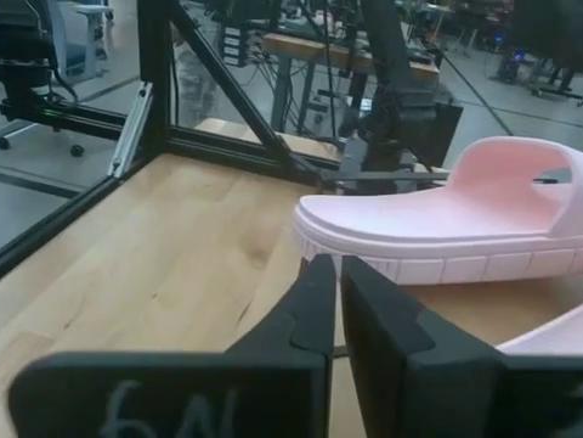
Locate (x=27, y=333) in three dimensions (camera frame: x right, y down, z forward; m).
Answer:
(-0.217, 0.095, 0.327)

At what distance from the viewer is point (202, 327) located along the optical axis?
0.357 meters

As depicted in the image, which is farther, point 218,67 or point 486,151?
point 218,67

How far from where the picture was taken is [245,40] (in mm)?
1754

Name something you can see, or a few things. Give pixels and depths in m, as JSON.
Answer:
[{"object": "pink slides", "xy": [494, 213], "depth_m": 0.234}]

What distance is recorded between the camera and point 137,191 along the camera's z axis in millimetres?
528

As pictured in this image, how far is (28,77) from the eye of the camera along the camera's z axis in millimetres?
633

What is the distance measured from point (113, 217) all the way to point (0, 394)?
0.755ft

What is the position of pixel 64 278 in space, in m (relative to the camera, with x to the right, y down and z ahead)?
(-0.218, 0.057, 0.384)

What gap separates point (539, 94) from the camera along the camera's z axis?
442.2 centimetres

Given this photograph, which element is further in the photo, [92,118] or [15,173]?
[15,173]

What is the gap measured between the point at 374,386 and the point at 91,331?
1.075 ft

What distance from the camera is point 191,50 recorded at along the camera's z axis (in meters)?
0.563

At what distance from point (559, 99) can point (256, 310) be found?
16.678 feet

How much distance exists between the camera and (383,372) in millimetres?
71

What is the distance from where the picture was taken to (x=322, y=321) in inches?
2.77

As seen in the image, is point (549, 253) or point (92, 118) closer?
point (549, 253)

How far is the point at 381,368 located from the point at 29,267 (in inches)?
16.47
